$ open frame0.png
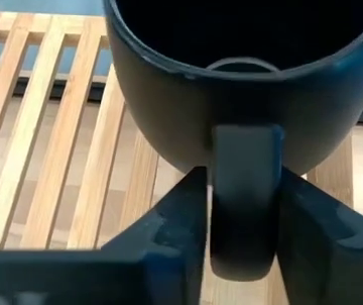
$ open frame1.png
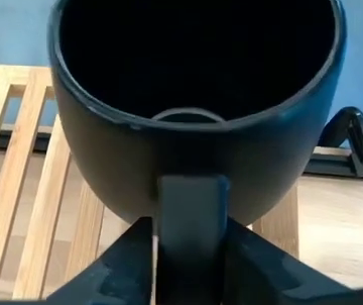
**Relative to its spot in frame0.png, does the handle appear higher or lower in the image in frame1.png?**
lower

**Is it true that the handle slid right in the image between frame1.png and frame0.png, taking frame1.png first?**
yes

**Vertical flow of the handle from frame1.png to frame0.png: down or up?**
up

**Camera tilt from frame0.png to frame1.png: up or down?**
up

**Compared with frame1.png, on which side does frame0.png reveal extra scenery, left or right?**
left

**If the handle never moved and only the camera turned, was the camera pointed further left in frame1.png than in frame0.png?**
no

